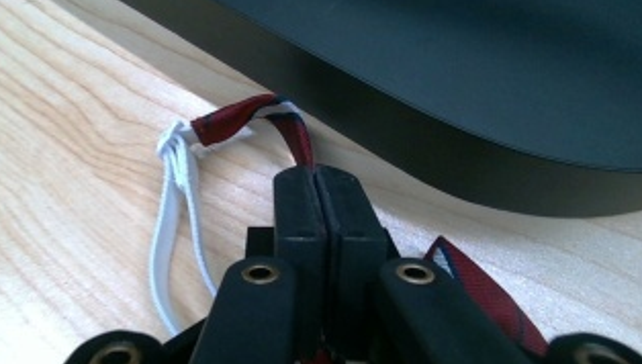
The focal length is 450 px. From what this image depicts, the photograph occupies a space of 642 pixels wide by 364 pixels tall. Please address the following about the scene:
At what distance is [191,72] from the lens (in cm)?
14.4

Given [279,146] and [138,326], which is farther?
[279,146]

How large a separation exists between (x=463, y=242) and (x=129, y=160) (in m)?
0.098

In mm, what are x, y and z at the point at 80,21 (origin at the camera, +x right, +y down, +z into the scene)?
(-86, -58, 151)

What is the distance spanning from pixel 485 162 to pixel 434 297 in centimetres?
5.1

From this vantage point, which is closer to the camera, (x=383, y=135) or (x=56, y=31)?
(x=383, y=135)

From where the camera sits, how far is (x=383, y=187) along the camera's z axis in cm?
13.0

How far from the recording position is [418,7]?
0.507 ft

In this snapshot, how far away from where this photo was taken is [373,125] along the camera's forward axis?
121mm

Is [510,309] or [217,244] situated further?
[217,244]

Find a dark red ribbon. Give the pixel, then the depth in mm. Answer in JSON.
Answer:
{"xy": [238, 119], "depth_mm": 127}

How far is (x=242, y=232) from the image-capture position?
0.401ft

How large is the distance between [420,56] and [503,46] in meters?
0.027

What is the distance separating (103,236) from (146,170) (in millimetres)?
23

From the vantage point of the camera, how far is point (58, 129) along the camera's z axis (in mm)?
132

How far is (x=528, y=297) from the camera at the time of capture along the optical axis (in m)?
0.118

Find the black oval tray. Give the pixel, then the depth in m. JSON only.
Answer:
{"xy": [456, 56], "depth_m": 0.146}

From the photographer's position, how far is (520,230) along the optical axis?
12.6 cm

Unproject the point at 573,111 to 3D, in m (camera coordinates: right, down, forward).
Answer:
(0.074, -0.021, 0.139)
